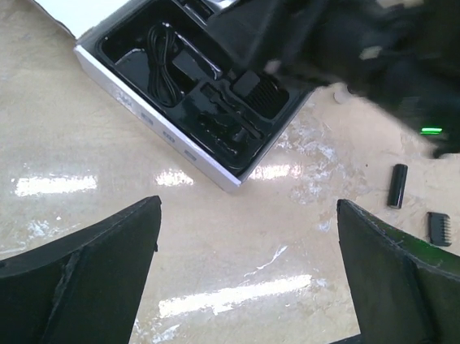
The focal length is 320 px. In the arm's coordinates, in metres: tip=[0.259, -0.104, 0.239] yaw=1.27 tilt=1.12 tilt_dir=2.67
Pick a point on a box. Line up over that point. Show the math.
Box: pixel (136, 11)
Spot straight below the gripper: (186, 221)
Error right in the image ≈ -0.072 m
Error up in the image ≈ 0.212 m
Image right, in the arm's axes = (cos(yaw), sin(yaw)) = (cos(1.27), sin(1.27)) = (0.296, 0.955)
Image up, in the arm's axes = (-sin(yaw), cos(yaw)) = (-0.955, 0.296)
Move = error right × image right + error up × image up = -0.072 × (0.296, 0.955) + 0.212 × (-0.955, 0.296) = (-0.224, -0.006) m
Target = tip + move = (0.259, -0.104) + (-0.224, -0.006) = (0.035, -0.110) m
Distance to move = √((-0.224)² + (-0.006)²) = 0.224 m
Lined up before the move (within 0.02 m)? 0.224 ≥ 0.02, so no
